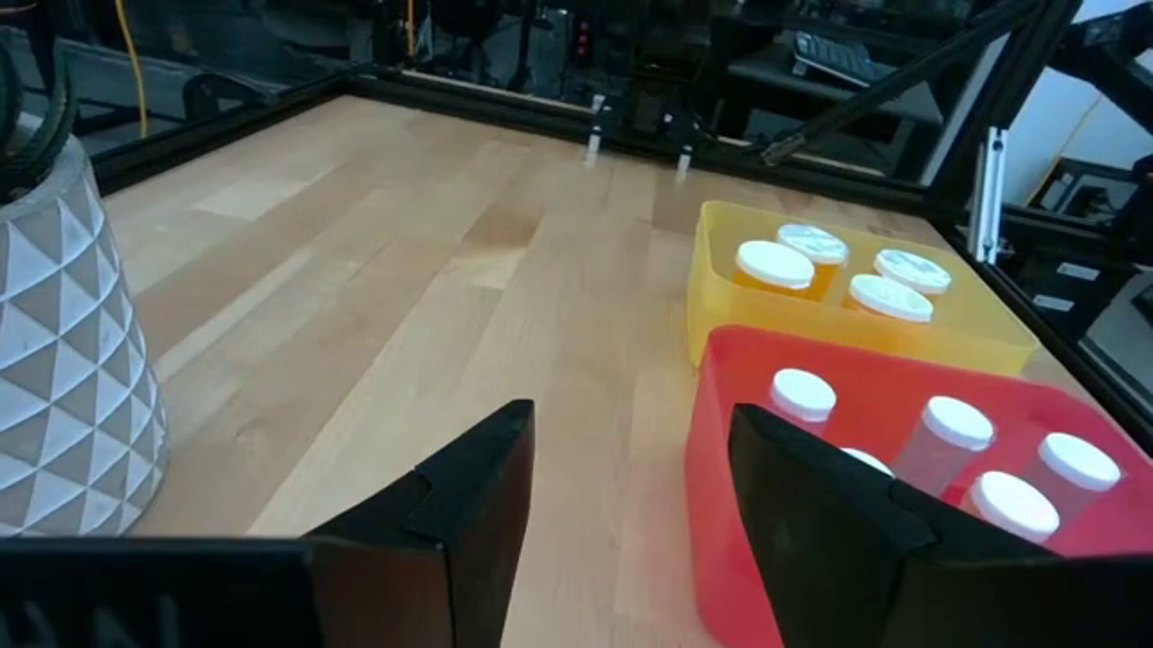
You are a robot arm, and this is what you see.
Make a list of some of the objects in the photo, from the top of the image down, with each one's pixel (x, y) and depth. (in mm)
- black keyboard: [854, 65]; 1026 mm
- clear bottle with white cap: [826, 251]; 368 mm
- clear bottle with white cap: [773, 267]; 335 mm
- clear bottle with white cap: [925, 276]; 362 mm
- orange jar with white lid: [903, 310]; 313 mm
- yellow plastic bin: [971, 328]; 358 mm
- red plastic bin: [881, 398]; 287 mm
- white textured plant pot: [83, 418]; 177 mm
- clear bottle with white cap: [950, 432]; 242 mm
- clear bottle with white cap: [1071, 470]; 234 mm

